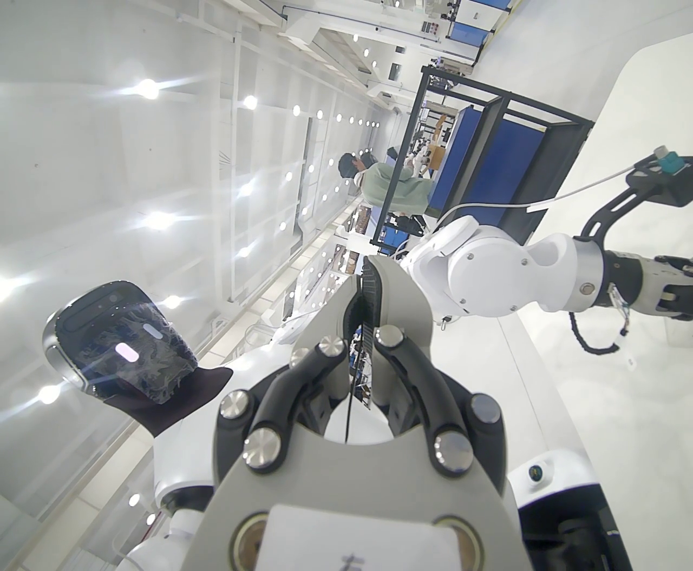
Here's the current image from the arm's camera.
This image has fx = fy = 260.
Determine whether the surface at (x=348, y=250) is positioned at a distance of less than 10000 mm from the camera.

yes

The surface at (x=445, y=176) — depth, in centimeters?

around 174.5 cm

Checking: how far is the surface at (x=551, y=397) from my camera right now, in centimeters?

around 122.9 cm

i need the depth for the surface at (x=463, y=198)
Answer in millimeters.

around 1215 mm

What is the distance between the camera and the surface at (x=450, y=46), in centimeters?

around 493.6 cm

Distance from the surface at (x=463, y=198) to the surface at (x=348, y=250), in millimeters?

around 5234 mm

